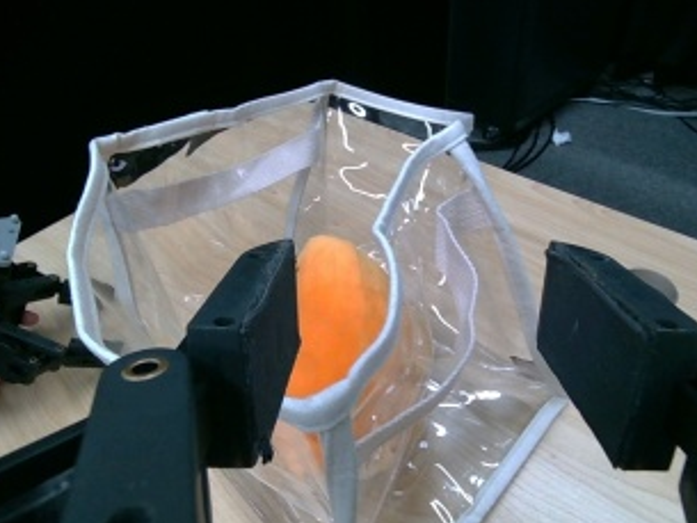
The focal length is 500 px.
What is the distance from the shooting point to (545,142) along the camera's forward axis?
1.64 m

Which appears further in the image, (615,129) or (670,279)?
(615,129)

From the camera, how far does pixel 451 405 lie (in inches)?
13.71

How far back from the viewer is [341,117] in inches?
15.36

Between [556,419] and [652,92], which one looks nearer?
[556,419]

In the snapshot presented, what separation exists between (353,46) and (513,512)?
4.489 feet

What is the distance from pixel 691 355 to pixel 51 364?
1.360ft

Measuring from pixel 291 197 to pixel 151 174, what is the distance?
13.3 cm

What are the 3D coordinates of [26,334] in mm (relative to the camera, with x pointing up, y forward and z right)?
(-54, 380, -237)

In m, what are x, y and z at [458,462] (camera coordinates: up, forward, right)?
(-0.131, 0.319, 0.072)

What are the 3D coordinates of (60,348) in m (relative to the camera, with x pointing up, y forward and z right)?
(-0.065, 0.385, -0.215)

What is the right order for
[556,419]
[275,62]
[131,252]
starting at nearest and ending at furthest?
[131,252] < [556,419] < [275,62]

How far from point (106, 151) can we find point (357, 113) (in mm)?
188

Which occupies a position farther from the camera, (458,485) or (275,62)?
(275,62)

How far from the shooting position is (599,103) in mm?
1774

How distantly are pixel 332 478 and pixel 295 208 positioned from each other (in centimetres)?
28.9

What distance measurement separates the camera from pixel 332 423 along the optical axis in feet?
0.46

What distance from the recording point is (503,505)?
0.974 ft

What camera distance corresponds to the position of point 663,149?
1533 mm

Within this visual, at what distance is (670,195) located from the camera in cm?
137.6

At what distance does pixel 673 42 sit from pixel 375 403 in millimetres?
1985

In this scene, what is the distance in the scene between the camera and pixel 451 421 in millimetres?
340

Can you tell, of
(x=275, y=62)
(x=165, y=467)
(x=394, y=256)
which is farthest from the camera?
(x=275, y=62)
